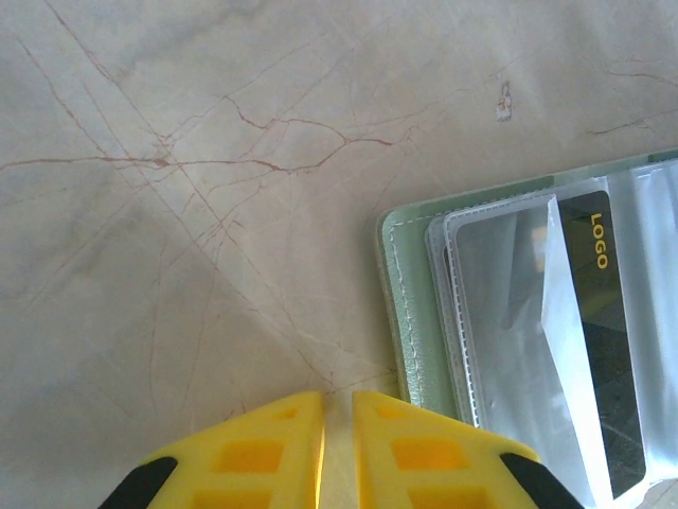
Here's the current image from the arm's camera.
Along the tool axis, the dark card at (599, 351) sits beyond the tool tip by 2.1 cm.
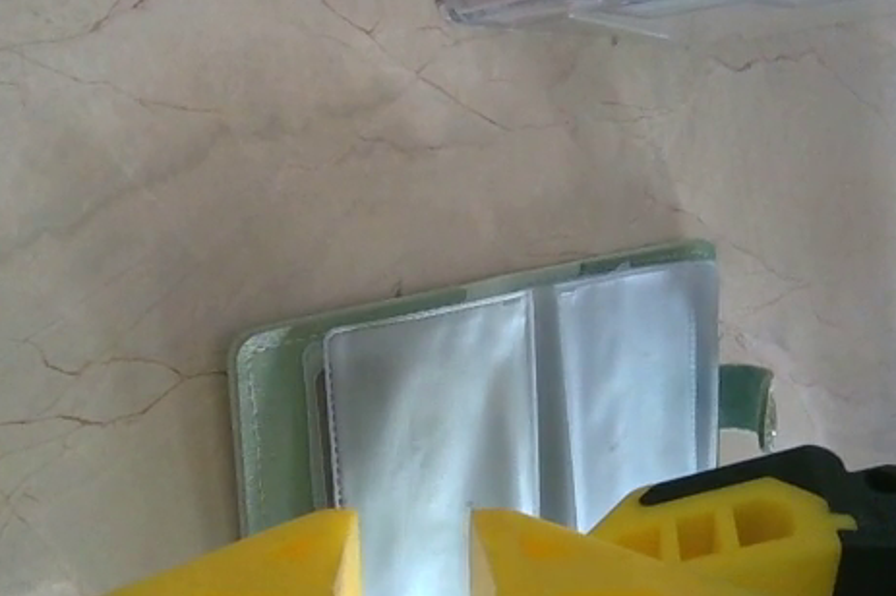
Along the tool axis, the card holder at (275, 413) sits beyond the tool tip by 5.5 cm.
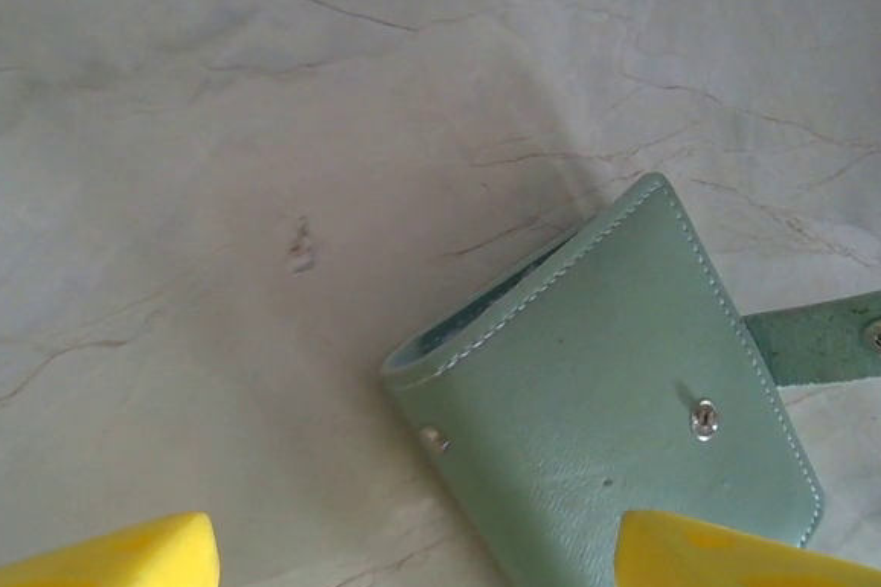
Along the tool axis, the card holder at (602, 407) sits beyond the tool tip by 3.5 cm.
